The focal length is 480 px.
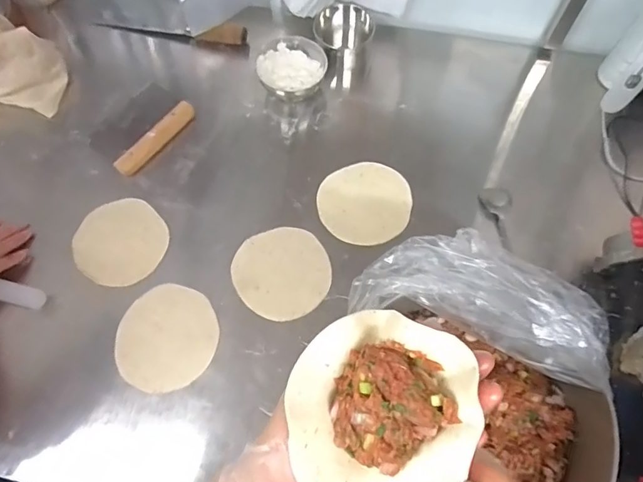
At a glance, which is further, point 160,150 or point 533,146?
point 533,146

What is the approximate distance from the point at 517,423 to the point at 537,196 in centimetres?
65.4

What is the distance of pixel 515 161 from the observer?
107.8cm

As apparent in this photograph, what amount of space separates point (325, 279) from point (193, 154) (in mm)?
293

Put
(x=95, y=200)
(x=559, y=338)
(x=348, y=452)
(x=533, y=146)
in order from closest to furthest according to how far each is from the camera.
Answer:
1. (x=348, y=452)
2. (x=559, y=338)
3. (x=95, y=200)
4. (x=533, y=146)

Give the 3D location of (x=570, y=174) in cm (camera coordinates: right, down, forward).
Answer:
(45.9, -12.2, 87.6)

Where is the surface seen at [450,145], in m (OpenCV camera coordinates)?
(0.275, -0.204, 1.015)

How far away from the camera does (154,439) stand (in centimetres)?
59.0

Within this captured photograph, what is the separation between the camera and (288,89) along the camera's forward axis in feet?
2.437

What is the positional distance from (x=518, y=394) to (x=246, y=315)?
0.344m

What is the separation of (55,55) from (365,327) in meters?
0.729

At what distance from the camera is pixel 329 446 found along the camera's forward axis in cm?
28.2

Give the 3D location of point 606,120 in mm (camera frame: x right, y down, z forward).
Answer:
(454, -192, 756)

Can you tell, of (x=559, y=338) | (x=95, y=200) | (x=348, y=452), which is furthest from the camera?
(x=95, y=200)

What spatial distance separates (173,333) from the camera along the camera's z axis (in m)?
0.618

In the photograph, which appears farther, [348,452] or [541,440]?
[541,440]

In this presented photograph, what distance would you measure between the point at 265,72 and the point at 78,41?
44.2cm

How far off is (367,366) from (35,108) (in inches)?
29.48

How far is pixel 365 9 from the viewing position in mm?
781

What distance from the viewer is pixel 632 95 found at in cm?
68.9

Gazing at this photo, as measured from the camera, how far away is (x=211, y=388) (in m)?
0.605

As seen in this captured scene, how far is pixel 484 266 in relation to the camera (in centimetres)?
44.1

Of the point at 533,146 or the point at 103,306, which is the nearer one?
the point at 103,306
